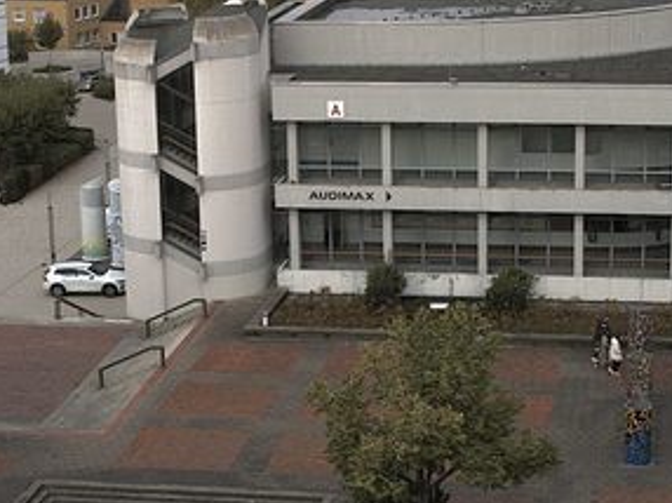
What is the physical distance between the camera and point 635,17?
4537 cm

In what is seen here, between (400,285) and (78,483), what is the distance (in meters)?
12.5

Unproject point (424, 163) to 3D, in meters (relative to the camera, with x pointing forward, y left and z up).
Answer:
(41.12, -2.23, 2.24)

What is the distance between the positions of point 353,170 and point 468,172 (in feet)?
9.75

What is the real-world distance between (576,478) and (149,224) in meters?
15.5

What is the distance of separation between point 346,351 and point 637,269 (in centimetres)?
807

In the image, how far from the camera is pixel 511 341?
38041 millimetres

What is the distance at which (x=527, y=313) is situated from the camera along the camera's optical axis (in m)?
39.8

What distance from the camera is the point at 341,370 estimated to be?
120ft

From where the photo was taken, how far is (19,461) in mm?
31819

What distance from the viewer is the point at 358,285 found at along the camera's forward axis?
4183 centimetres

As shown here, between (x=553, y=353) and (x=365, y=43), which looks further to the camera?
(x=365, y=43)

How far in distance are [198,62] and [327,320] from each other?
7.22 m

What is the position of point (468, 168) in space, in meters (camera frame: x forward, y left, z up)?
(40.93, -3.35, 2.11)

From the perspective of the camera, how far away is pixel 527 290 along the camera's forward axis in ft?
131

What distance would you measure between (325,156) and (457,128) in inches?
138

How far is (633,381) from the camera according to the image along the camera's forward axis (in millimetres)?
31365

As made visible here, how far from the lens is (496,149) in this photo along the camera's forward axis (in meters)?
40.7

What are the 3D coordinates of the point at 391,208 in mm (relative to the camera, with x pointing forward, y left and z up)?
(41011, -1396, 1105)
